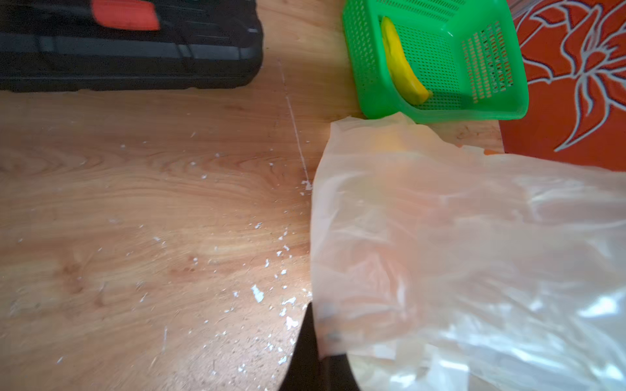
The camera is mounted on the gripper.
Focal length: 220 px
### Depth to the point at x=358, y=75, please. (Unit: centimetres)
Maybe 33.7 cm.

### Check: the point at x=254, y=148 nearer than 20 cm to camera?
no

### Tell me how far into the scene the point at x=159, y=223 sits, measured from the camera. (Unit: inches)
Somewhere near 9.0 in.

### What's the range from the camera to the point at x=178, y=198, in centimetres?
Around 23.8 cm.

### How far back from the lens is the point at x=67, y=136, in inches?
Estimated at 8.1 in.

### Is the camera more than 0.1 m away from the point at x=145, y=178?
yes

